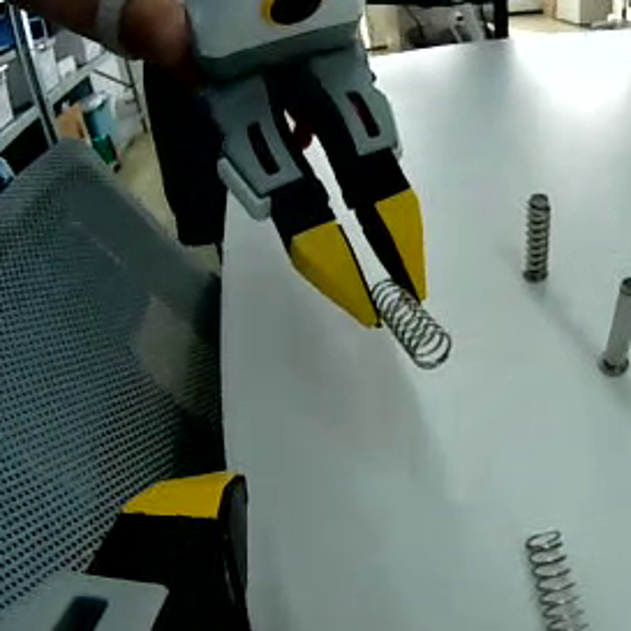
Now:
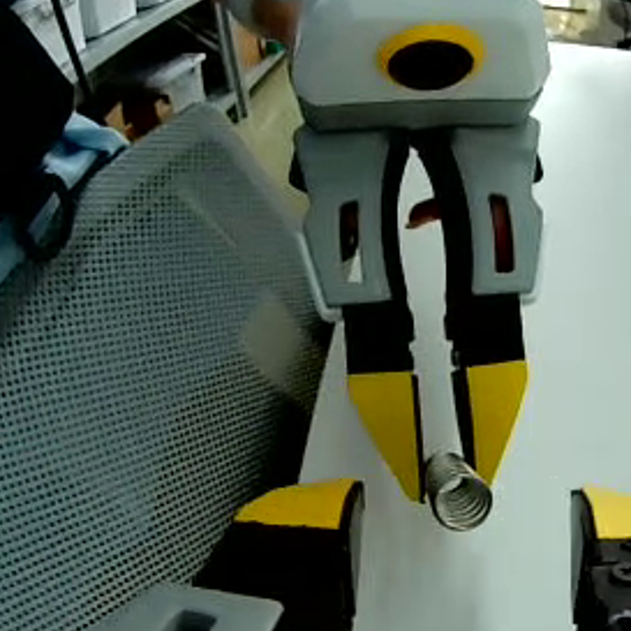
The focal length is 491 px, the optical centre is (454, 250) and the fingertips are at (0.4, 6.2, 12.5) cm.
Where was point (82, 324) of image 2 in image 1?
[0, 320]
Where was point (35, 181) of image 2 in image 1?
out of view
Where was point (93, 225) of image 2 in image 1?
[2, 235]
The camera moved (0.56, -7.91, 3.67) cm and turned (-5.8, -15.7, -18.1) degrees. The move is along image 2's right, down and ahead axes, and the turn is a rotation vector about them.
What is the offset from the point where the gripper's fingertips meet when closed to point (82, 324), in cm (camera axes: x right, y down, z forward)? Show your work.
In image 1: (0, 320)
Lens distortion: too large to triangulate
Depth by eye ≈ 17.3 cm
Right of the camera ≈ -16.8 cm
Down from the camera ≈ 3.3 cm
From the fingertips = (right, down, depth) − fingertips = (-16.8, 3.3, 17.3) − (0.4, 6.2, 12.5) = (-17.2, -2.9, 4.8) cm
Between the fingers? no
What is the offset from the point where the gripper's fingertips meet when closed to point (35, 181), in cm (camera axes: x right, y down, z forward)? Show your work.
In image 1: out of view, so can't triangulate
Depth by eye ≈ 14.2 cm
Right of the camera ≈ -16.8 cm
Down from the camera ≈ -2.8 cm
From the fingertips = (right, down, depth) − fingertips = (-16.8, -2.8, 14.2) − (0.4, 6.2, 12.5) = (-17.2, -9.0, 1.7) cm
Between the fingers? no
